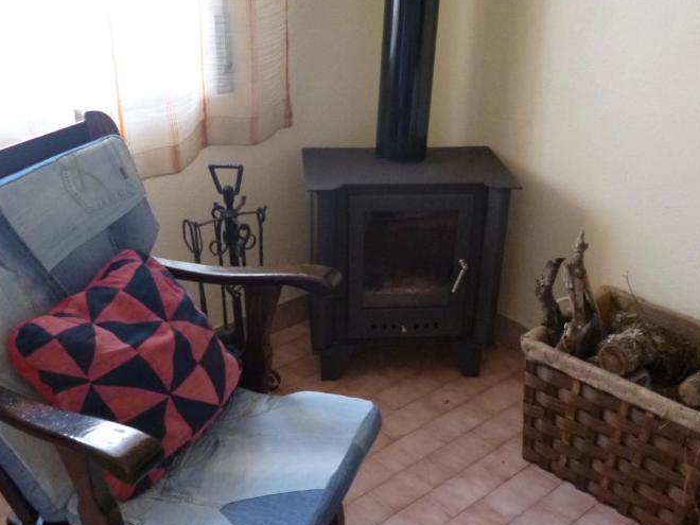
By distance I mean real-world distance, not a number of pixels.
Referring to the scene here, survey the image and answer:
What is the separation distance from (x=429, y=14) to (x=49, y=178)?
44.7 inches

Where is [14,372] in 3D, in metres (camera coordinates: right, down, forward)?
(-0.57, 0.19, 1.37)

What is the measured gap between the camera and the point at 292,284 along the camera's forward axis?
1.63 metres

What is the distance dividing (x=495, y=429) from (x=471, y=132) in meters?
0.92

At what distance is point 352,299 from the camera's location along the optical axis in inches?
89.5

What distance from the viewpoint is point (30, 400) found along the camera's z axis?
1.25 m

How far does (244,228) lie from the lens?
223 centimetres

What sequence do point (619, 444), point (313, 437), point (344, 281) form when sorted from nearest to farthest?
point (313, 437) < point (619, 444) < point (344, 281)

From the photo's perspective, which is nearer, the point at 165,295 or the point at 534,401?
the point at 165,295

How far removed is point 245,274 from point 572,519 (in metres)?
0.99

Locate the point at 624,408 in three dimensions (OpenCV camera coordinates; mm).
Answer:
(619, 331, 1813)

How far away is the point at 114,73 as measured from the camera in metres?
1.94

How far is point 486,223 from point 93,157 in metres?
1.09

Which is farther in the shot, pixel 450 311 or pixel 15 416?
pixel 450 311

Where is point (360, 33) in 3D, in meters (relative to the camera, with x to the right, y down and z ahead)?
(0.03, -0.70, 2.46)

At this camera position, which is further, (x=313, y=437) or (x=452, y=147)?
(x=452, y=147)

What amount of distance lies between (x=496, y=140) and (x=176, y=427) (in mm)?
1422

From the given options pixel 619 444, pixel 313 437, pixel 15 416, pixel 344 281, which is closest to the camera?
pixel 15 416

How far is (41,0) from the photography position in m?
1.79

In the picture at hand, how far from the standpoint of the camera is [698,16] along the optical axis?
1.87 meters

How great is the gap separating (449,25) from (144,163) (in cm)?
102

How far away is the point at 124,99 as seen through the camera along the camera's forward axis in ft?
6.52

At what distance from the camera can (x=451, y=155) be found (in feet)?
7.86
